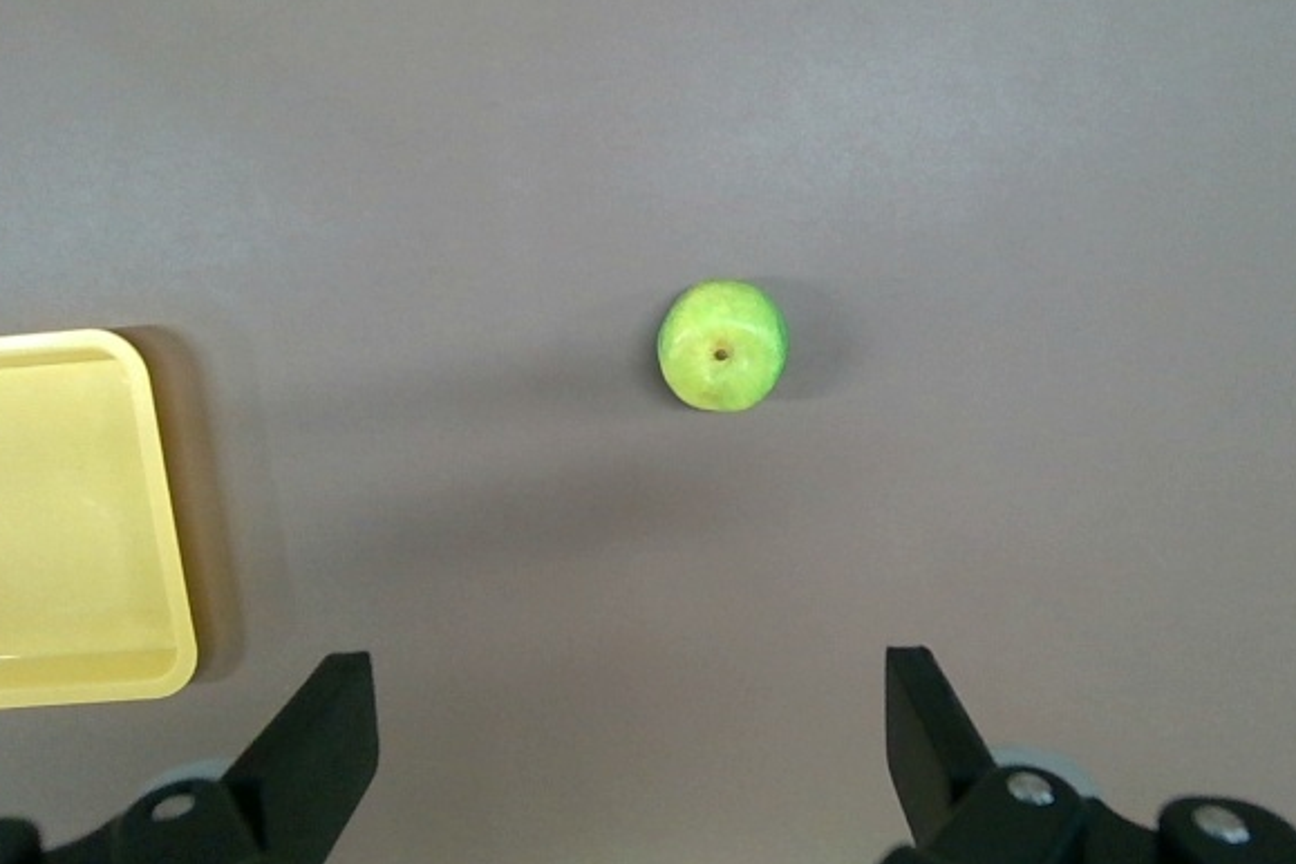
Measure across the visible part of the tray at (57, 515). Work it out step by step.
Actual span ≈ 26.9 cm
Edge pixels: (61, 331), (84, 704)
Span in the image = √((84 - 61)² + (704 - 331)²) = 374 px
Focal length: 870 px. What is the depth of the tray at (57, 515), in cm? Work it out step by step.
Distance = focal length · actual span / span in the image = 870 · 26.9 / 374 = 62.6 cm
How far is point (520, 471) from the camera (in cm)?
59.8
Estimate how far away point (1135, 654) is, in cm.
58.8
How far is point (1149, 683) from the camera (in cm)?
59.1
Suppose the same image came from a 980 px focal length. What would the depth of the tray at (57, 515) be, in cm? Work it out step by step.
Distance = focal length · actual span / span in the image = 980 · 26.9 / 374 = 70.5 cm
